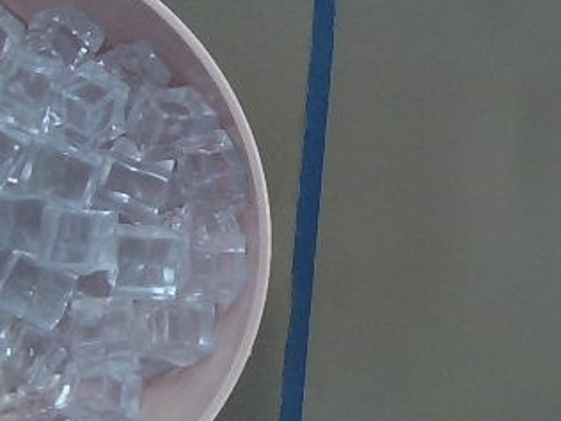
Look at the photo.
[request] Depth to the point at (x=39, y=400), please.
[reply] 330 millimetres
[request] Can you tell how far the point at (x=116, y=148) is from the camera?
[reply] 316 millimetres
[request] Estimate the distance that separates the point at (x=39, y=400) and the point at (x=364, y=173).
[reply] 162 millimetres
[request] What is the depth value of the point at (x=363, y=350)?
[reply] 366 millimetres
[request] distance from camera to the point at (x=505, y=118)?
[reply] 358 millimetres
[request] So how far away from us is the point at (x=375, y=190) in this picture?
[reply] 363 millimetres
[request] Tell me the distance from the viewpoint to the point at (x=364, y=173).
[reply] 363 millimetres
